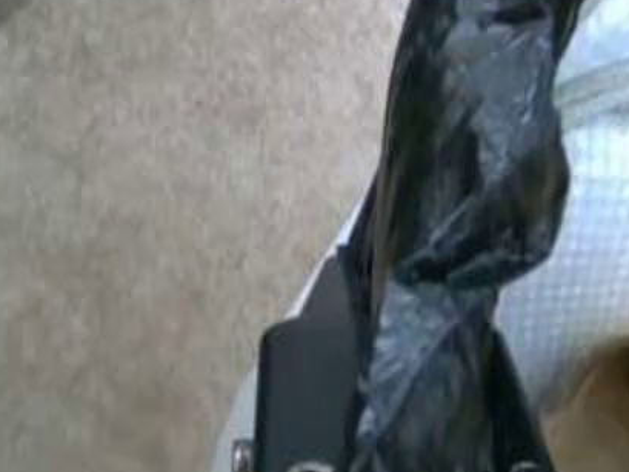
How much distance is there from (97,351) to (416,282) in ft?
1.320

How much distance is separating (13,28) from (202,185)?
6.68 inches

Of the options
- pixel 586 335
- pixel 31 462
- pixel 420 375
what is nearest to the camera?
pixel 420 375

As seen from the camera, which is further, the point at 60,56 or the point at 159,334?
the point at 60,56

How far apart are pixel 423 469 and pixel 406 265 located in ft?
0.064

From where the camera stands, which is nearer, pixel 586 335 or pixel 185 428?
pixel 586 335

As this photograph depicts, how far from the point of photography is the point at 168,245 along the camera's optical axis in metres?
0.514

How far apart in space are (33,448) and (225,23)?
306 mm

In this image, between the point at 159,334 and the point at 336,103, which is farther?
the point at 336,103

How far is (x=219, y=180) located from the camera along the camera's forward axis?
550 mm

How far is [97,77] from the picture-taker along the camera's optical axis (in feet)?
1.853

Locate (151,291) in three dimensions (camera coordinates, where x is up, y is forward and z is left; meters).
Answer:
(-0.028, 0.495, 0.107)

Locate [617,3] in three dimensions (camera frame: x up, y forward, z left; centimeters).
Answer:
(3.3, 14.7, -5.7)

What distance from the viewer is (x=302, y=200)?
1.840 feet

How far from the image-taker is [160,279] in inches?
19.70

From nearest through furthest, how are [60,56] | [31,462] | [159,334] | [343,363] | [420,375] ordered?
1. [420,375]
2. [343,363]
3. [31,462]
4. [159,334]
5. [60,56]

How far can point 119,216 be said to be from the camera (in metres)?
0.515

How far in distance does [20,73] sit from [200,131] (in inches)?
5.20

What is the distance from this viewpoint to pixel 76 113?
54.5 cm

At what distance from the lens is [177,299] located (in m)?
0.498

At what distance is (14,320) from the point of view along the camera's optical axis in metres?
0.463

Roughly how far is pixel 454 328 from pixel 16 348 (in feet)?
1.356

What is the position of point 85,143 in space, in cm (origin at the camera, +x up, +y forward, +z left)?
(4.8, 53.4, 16.2)
